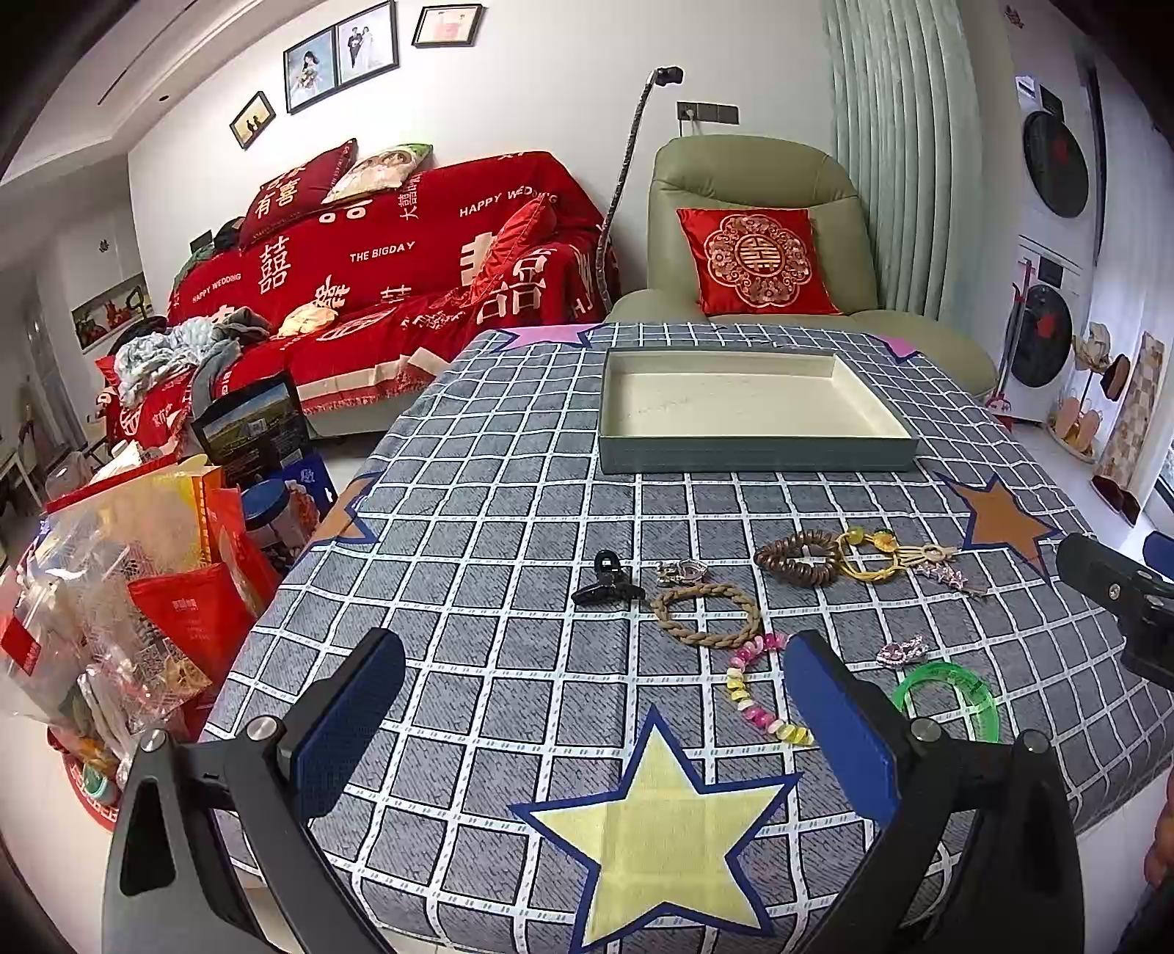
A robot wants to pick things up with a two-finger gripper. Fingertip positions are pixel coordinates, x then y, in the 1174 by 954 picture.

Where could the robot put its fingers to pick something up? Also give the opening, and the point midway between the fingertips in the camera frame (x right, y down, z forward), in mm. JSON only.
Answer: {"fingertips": [[583, 573], [653, 580]], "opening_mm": 43, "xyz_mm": [16, 46, 275]}

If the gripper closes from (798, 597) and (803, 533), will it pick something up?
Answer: Yes

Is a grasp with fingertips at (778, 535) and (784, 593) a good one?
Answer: Yes

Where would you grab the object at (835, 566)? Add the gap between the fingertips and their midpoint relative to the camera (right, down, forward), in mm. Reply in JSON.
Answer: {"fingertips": [[749, 577], [845, 549]], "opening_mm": 79, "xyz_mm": [136, 39, 271]}

